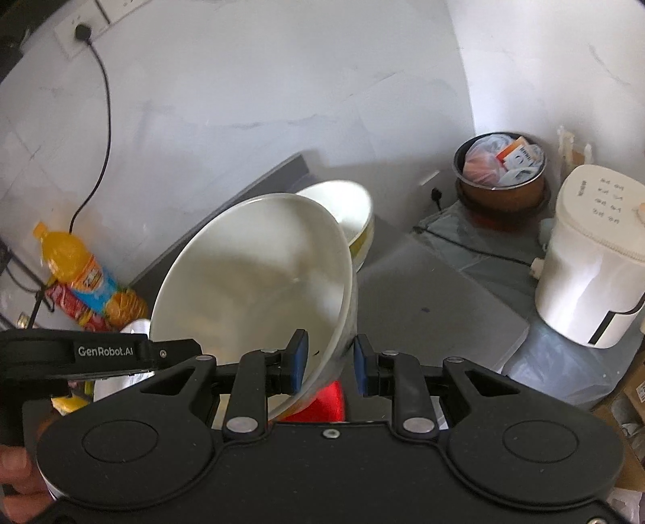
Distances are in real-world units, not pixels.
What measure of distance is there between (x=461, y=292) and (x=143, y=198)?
0.532m

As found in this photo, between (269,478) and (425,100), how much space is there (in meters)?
0.799

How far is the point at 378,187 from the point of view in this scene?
72.3 centimetres

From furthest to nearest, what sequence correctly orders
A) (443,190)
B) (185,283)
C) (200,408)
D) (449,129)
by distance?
(443,190) > (449,129) > (185,283) > (200,408)

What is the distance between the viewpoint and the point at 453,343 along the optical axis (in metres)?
0.270

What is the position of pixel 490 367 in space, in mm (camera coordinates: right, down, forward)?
(147, 92, 240)

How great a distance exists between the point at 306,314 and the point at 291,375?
0.307ft

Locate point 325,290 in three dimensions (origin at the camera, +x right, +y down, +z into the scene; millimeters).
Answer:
(-4, 14, 185)

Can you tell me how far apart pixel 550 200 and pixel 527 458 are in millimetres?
729

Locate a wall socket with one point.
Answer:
(82, 32)

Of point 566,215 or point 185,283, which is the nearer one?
point 185,283

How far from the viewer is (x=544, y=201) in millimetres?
545

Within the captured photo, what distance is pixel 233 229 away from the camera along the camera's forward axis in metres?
0.193

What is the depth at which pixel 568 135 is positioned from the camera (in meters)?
0.408

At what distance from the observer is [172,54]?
1.161 feet

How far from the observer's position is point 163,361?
0.440ft

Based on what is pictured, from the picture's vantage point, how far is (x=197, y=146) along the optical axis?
467mm

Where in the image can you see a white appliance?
(593, 265)

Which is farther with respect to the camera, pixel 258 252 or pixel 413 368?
pixel 258 252
